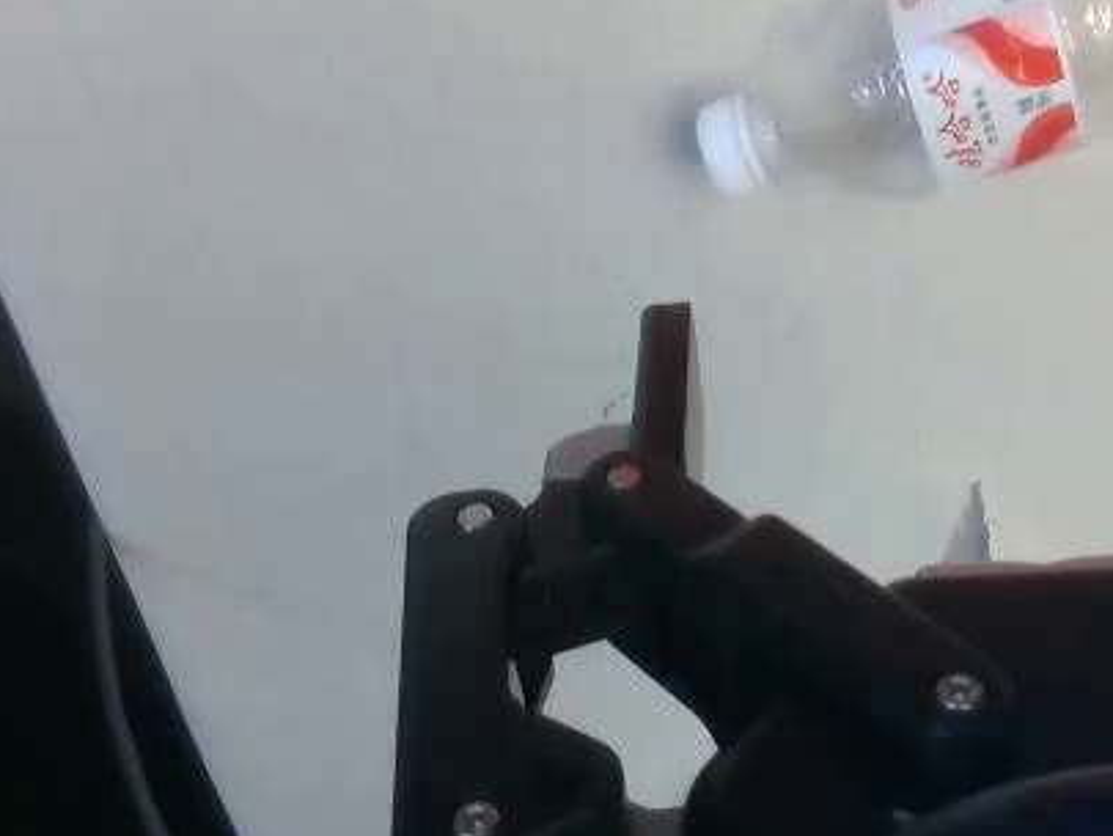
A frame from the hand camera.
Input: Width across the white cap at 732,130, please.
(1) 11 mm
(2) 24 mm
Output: 2
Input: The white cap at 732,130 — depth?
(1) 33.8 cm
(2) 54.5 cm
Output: 2
